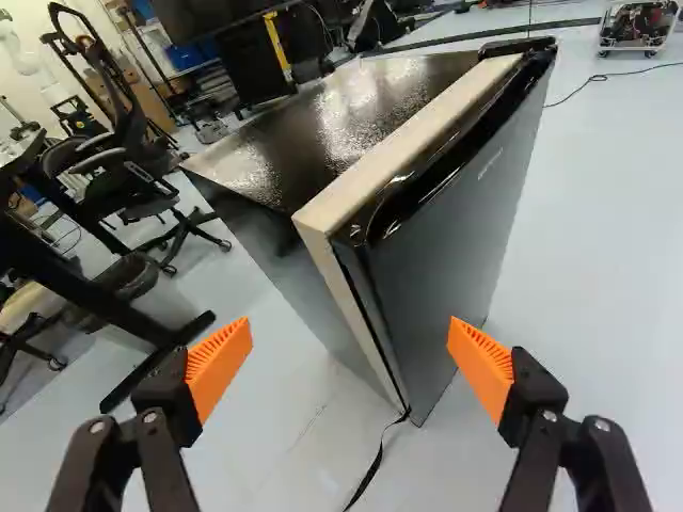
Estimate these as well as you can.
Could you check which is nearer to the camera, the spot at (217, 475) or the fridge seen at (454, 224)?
fridge seen at (454, 224)
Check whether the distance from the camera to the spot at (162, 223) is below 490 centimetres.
Yes.
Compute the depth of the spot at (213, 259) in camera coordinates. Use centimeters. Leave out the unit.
158.1
